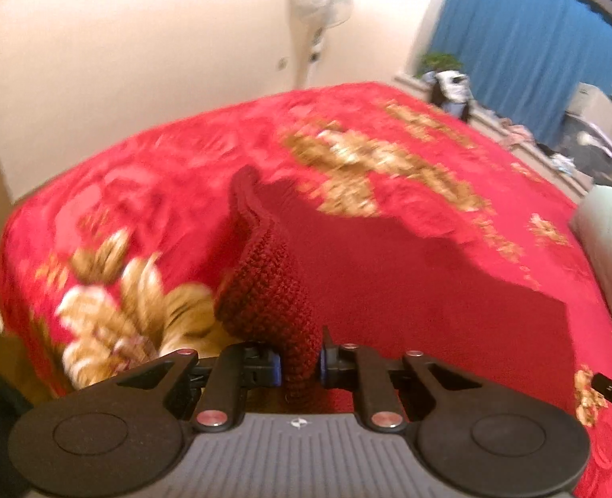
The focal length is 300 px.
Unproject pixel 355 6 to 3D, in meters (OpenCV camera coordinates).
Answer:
(0.339, -1.647, 1.504)

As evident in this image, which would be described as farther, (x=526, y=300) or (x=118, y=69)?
(x=118, y=69)

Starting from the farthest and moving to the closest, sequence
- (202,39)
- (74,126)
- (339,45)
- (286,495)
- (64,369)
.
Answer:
(339,45), (202,39), (74,126), (64,369), (286,495)

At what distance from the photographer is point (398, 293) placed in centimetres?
30.2

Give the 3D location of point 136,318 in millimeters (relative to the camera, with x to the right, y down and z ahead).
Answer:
(-153, 61, 234)

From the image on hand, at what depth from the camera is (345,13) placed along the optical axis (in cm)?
143.3

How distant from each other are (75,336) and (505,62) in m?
2.843

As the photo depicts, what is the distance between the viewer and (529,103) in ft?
5.628

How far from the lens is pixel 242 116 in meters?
0.578

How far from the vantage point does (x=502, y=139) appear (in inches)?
61.47

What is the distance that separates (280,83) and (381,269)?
206.5cm

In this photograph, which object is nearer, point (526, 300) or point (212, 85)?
point (526, 300)

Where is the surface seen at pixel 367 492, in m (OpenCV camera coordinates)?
(0.011, 0.041, 0.038)

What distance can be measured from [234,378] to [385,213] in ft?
1.321

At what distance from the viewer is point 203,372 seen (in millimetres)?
85

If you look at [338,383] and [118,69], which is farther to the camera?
[118,69]

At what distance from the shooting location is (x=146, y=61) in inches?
39.66

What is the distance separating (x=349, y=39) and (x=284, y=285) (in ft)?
7.102

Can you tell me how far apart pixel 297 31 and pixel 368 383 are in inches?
87.44

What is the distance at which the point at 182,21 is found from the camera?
3.315 feet

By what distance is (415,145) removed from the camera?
2.433 ft

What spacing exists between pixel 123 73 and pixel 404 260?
1.339m

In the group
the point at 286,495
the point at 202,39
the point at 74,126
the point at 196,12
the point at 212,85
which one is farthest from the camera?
the point at 212,85
